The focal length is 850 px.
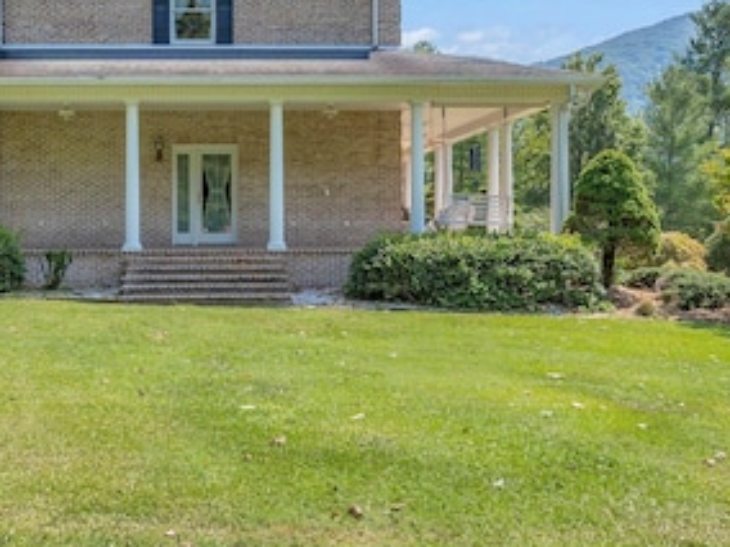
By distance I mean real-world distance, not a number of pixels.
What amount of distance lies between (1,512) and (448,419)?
11.2 feet

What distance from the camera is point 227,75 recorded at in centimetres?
1572

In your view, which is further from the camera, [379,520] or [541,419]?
[541,419]

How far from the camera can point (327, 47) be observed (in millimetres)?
18731

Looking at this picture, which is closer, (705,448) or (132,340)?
(705,448)

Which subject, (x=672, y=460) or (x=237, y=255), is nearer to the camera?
(x=672, y=460)

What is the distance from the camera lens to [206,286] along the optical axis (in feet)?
48.7

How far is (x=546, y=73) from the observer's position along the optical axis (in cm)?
1686

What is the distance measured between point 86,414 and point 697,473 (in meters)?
4.09

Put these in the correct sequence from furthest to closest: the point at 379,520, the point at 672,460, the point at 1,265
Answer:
the point at 1,265, the point at 672,460, the point at 379,520

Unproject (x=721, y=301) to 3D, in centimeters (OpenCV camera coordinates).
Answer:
(576, 42, 1551)

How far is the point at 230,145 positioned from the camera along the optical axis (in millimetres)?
18331

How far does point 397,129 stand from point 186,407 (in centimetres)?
1335

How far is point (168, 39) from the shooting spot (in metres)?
18.0

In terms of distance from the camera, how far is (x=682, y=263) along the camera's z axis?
2069cm

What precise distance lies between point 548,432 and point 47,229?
1390 cm

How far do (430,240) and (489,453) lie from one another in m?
9.56

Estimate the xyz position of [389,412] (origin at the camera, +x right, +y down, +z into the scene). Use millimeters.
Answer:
(152, 1052, 6740)

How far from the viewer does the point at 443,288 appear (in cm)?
1460

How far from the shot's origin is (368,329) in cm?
1147

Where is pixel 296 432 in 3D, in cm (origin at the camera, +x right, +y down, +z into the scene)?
(-50, 110, 603)

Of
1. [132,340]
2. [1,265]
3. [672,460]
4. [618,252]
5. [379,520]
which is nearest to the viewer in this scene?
[379,520]

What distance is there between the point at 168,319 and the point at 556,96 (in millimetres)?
9501
